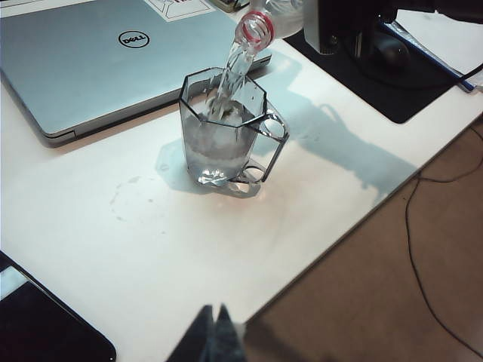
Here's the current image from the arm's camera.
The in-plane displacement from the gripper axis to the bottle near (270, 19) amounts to 2.6cm to the right and 5.8cm up.
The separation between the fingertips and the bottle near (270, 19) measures 27.8cm.
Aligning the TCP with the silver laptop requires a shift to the left.
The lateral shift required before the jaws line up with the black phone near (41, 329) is 14.7cm to the left.
